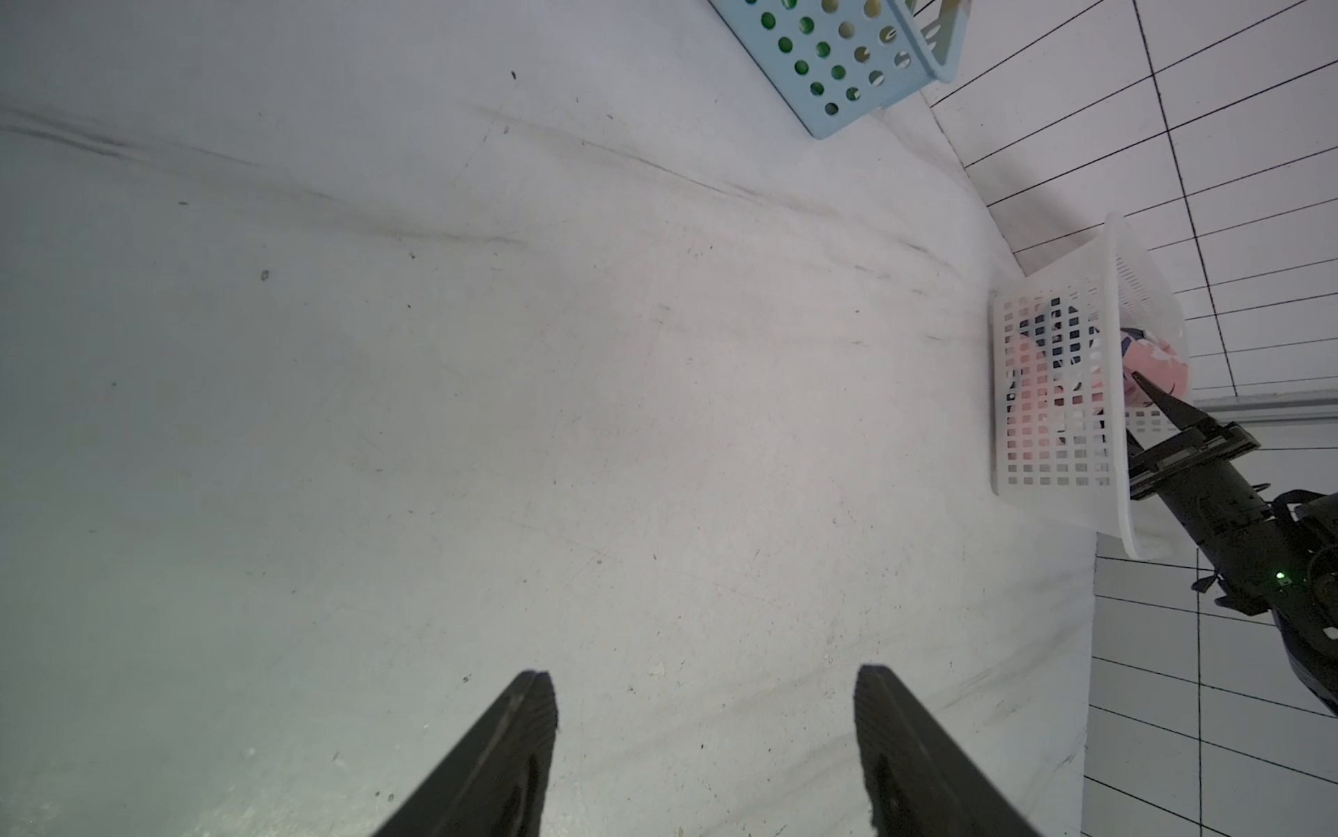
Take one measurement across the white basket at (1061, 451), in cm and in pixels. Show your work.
Real size ≈ 22.2 cm
Opposite edges: (1087, 243), (1093, 529)
Size in the image = sqrt((1093 - 1087)^2 + (529 - 243)^2) = 286 px
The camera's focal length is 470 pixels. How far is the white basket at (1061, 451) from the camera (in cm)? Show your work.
Distance = focal length * real size / size in the image = 470 * 22.2 / 286 = 36.5 cm
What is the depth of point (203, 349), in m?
0.134
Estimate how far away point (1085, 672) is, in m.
0.622
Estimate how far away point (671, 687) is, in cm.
22.6
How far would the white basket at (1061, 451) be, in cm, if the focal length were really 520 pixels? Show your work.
Distance = focal length * real size / size in the image = 520 * 22.2 / 286 = 40.4 cm
